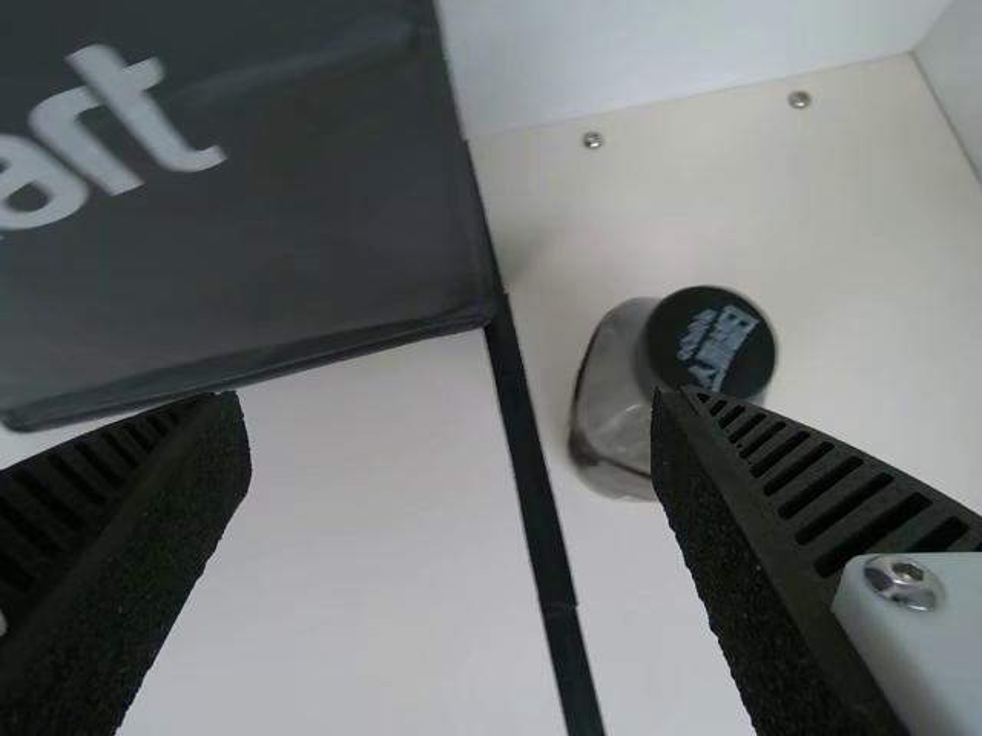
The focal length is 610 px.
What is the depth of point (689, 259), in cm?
36.5
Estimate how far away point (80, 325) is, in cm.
24.9
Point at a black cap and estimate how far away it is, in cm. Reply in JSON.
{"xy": [708, 338], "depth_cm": 17.5}
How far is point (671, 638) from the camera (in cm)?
30.1
